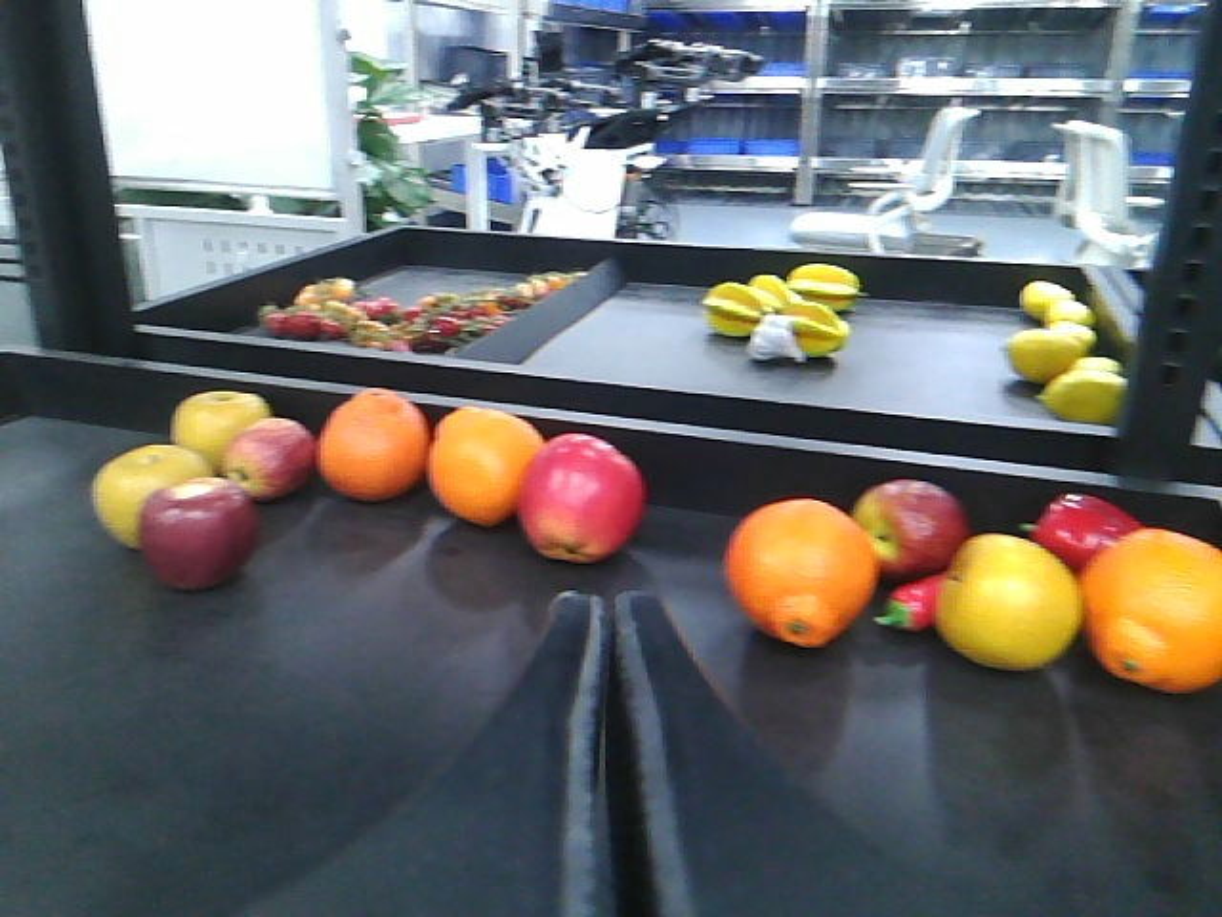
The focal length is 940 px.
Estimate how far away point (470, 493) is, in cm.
73.2
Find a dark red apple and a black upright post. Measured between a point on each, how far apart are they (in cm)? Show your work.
Dark red apple: pixel (199, 532), depth ≈ 64.5 cm
Black upright post: pixel (1177, 287), depth ≈ 66.4 cm
Gap across the image ≈ 69.4 cm
Depth gap = 66.4 - 64.5 = 1.9 cm
Straight-line distance = √(gap across the image² + depth gap²) = √(69.4² + 1.9²) = 69.4 cm
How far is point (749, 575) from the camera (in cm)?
59.2
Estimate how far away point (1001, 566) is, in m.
0.567
